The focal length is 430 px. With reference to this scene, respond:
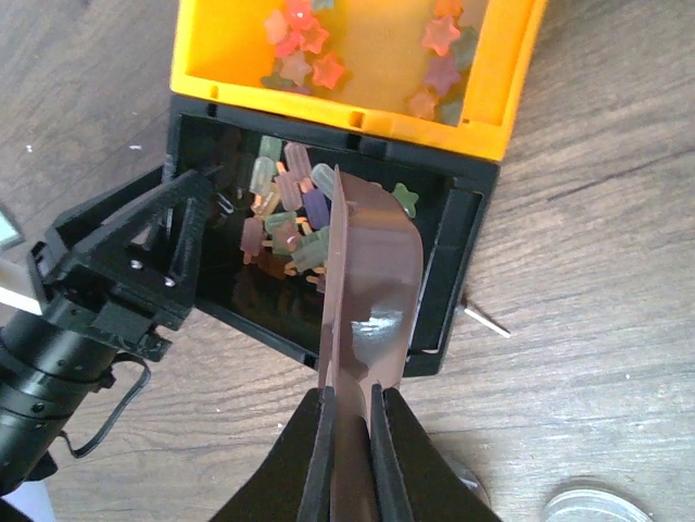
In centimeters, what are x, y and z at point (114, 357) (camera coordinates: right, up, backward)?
(-13.9, -5.8, -25.3)

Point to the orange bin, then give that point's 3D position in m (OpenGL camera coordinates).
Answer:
(326, 111), at (-0.009, 0.070, -0.198)

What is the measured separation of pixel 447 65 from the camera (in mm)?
241

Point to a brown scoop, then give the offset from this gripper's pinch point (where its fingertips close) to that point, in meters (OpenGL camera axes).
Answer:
(376, 271), offset (0.007, 0.032, -0.018)

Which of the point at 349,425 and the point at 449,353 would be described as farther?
the point at 449,353

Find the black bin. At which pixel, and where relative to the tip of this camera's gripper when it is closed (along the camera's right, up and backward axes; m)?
(443, 261), offset (0.049, 0.034, -0.124)

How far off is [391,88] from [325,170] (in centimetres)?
6.6

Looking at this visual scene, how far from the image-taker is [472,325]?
25.7cm

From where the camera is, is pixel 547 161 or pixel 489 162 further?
pixel 547 161

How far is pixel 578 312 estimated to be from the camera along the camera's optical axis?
228 mm

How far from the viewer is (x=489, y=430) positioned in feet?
0.859

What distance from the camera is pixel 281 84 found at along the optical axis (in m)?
0.284

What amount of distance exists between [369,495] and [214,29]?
0.254m

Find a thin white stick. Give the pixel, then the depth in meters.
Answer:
[484,320], 0.252 meters

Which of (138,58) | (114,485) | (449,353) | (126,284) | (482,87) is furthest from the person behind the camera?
(114,485)

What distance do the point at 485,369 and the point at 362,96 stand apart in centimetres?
18.7

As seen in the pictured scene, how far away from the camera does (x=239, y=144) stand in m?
0.292

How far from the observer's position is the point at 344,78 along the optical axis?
273 millimetres

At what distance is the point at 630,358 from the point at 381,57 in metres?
0.221

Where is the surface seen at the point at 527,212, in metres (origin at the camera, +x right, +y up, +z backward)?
(0.101, 0.027, -0.234)

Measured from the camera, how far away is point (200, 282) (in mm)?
276
